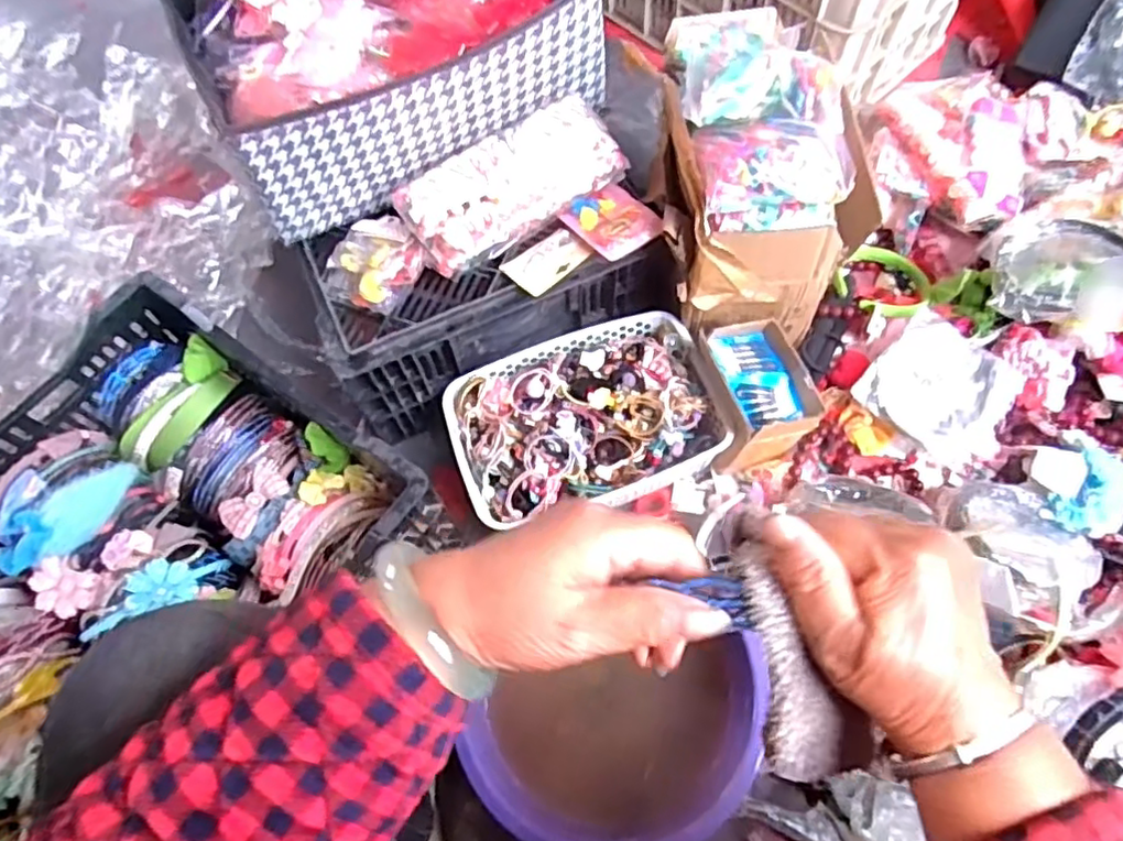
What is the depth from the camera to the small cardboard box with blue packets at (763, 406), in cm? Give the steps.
Edge pixels: (763, 320), (763, 463)
Real size parallel to the image plane ≈ 16.2 cm
Size in the image = 463 - 320 = 143 px
Focal length ≈ 710 px
Distance from the camera = focal length · real size / size in the image = 710 · 16.2 / 143 = 80.4 cm
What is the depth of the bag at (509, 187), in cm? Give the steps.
Edge pixels: (418, 240), (604, 124)
Real size parallel to the image plane ≈ 23.0 cm
Size in the image = √((604 - 418)² + (240 - 124)²) = 219 px
Distance from the camera = focal length · real size / size in the image = 710 · 23.0 / 219 = 74.6 cm
